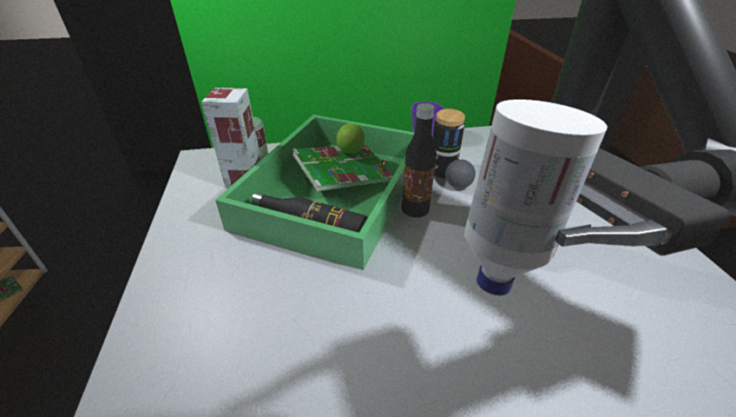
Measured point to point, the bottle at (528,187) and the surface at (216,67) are 48.2 inches apart.
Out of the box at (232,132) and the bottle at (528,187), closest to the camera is the bottle.
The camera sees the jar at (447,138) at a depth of 33.6 inches.
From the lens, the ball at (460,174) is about 33.2 inches away.
